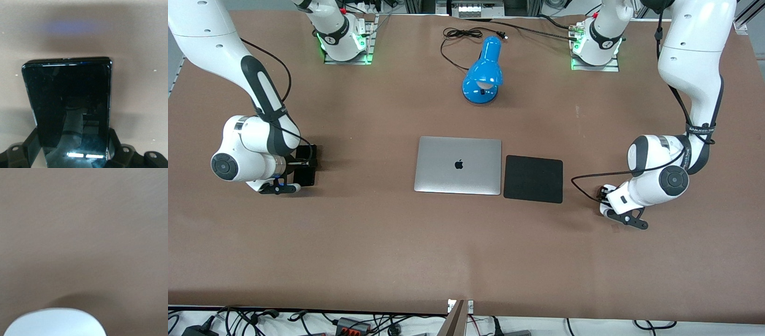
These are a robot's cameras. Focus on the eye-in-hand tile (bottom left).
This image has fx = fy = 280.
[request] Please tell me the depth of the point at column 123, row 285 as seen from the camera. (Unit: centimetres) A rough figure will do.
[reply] 17 cm.
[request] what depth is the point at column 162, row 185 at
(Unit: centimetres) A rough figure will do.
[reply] 17 cm.
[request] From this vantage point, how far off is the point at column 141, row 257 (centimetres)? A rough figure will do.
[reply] 17 cm.
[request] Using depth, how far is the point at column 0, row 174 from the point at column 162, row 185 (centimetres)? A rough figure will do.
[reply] 9 cm.
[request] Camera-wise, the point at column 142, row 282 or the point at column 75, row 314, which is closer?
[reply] The point at column 75, row 314.
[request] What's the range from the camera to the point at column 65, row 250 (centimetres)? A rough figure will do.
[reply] 17 cm.
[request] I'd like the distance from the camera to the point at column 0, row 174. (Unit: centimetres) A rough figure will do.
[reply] 16 cm.
